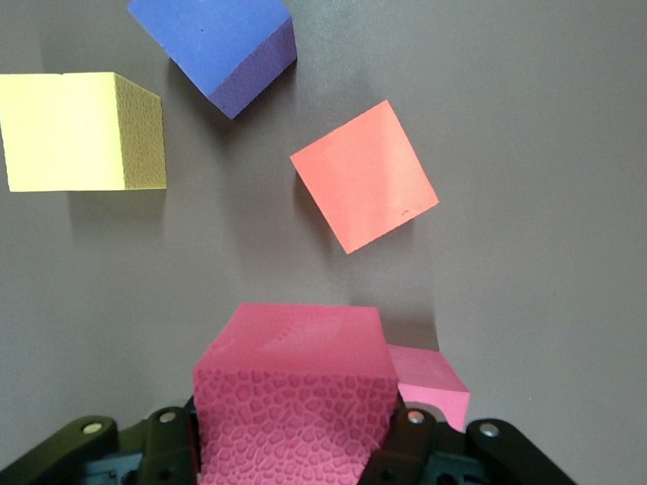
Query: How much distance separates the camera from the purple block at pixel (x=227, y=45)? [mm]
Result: 199
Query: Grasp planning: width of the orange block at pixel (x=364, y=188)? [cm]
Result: 5.9
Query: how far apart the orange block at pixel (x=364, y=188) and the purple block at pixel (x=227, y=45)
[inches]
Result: 4.0
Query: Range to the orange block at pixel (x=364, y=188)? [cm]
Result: 21.2
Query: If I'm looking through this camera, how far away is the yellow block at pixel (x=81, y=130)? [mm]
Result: 204
